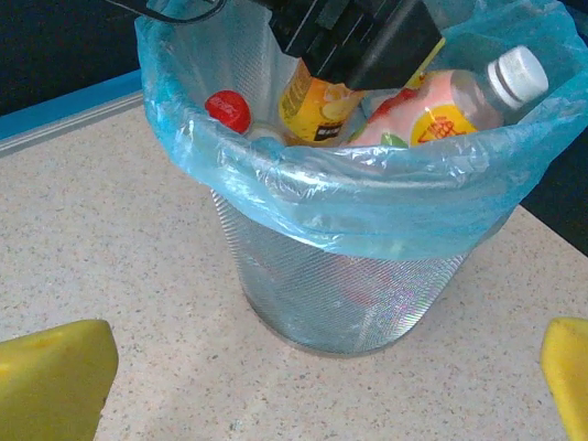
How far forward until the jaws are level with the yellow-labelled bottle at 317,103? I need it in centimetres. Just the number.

22.2

